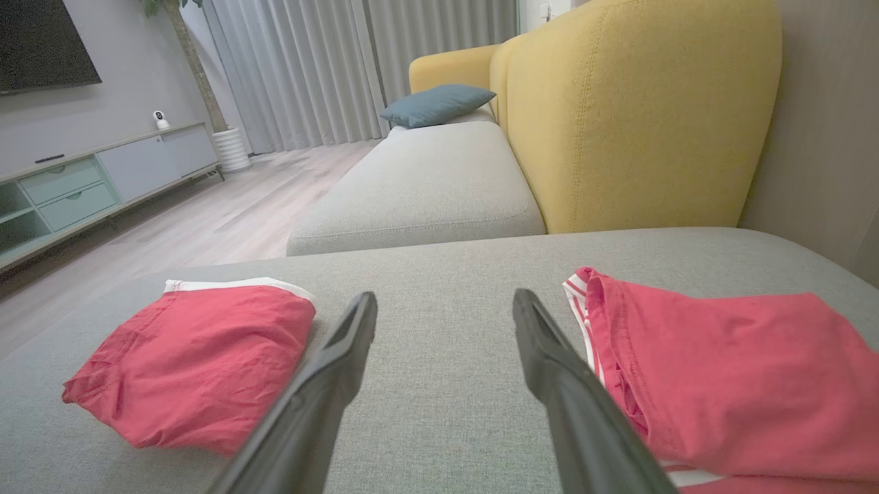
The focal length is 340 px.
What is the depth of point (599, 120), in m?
0.50
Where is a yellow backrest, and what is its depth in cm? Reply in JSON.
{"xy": [633, 112], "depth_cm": 48.1}
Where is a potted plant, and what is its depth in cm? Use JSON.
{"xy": [227, 136], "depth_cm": 302.2}
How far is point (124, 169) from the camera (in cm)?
206.7
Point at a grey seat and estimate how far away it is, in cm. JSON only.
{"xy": [443, 433], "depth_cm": 23.9}
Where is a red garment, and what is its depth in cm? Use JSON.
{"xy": [181, 379], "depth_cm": 25.7}
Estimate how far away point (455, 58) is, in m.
2.56
